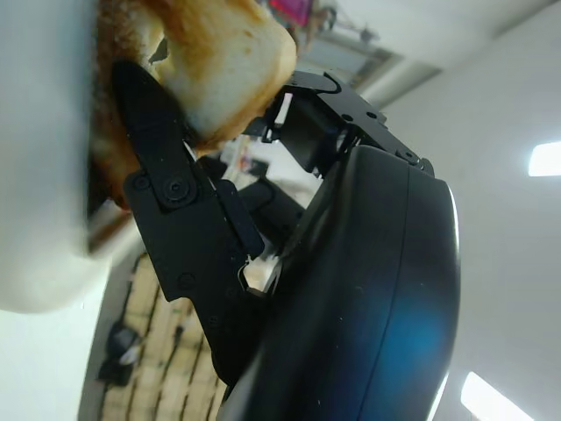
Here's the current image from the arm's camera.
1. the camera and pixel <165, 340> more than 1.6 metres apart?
yes
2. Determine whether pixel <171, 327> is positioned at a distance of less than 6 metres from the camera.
yes
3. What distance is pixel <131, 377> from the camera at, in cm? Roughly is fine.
~272 centimetres
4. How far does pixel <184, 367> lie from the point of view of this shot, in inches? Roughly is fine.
~112 inches
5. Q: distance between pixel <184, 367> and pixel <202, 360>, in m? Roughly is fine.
~0.20 metres
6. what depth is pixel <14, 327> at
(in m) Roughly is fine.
~0.30 metres
